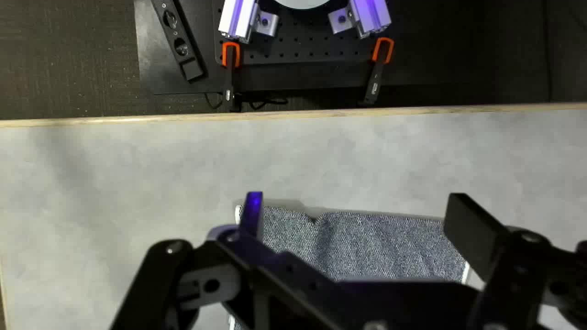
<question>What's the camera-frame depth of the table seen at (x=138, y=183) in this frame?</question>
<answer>59.7 centimeters.</answer>
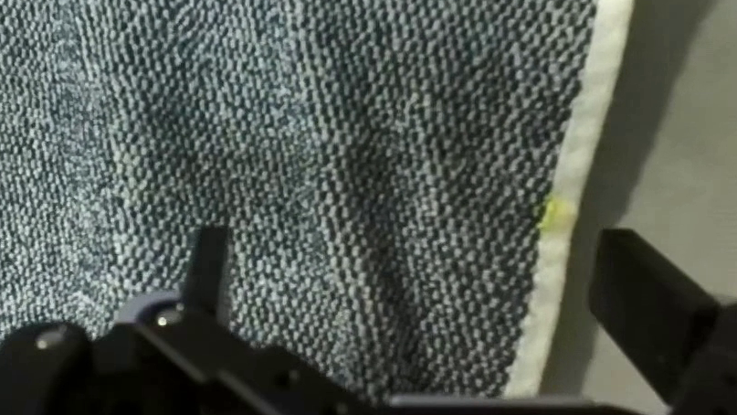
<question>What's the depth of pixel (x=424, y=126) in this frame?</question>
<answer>18.4 centimeters.</answer>
